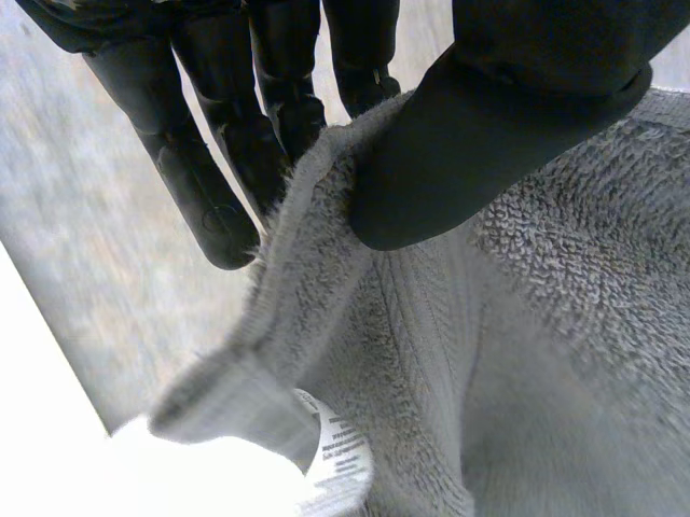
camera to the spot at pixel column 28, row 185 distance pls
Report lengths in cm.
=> Roughly 48.0 centimeters.
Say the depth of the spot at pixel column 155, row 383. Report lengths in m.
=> Roughly 0.563 meters.
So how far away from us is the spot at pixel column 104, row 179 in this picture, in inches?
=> Roughly 19.3 inches.
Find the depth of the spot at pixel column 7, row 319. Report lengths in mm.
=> Roughly 488 millimeters.
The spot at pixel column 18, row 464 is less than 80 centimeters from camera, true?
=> Yes.
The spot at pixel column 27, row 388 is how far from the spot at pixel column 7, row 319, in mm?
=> Roughly 85 millimeters.
